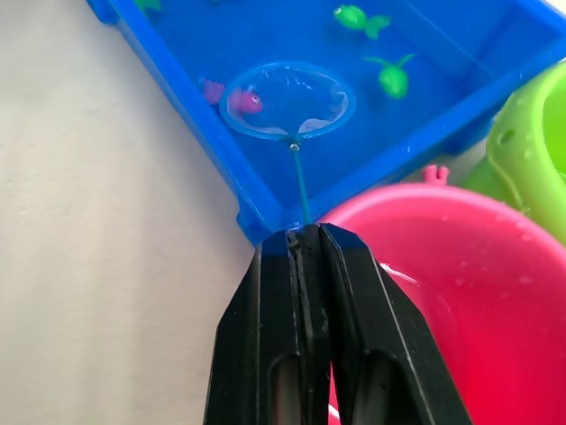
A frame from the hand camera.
[INFO] relative depth point (94, 38) wrt point (239, 227): 0.057 metres
[INFO] the pink fish @ (250, 102)–point (184, 378) distance: 0.160 metres
[INFO] which farther point (100, 244) vs point (184, 94): Point (100, 244)
